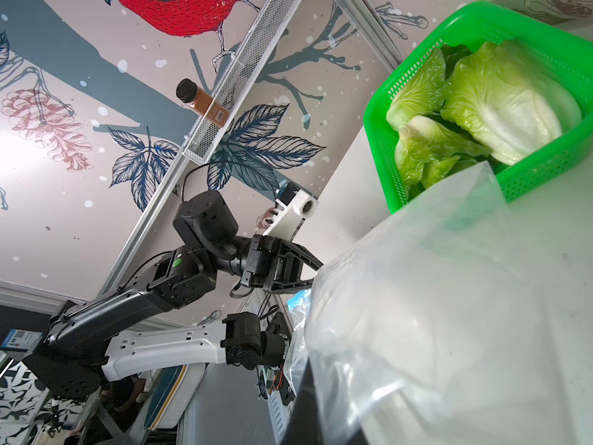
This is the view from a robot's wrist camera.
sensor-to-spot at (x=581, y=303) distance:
23.0cm.
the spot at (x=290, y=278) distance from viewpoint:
34.7cm.
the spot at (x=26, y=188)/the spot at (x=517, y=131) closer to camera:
The spot at (x=517, y=131).
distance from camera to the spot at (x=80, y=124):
60.7cm.
